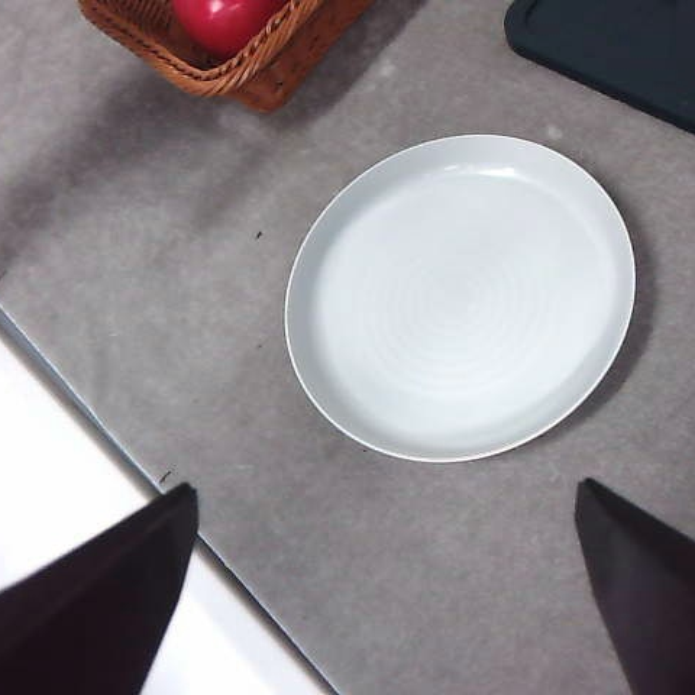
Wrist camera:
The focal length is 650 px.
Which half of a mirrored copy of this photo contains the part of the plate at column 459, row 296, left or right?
left
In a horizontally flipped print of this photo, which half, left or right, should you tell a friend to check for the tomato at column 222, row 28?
right
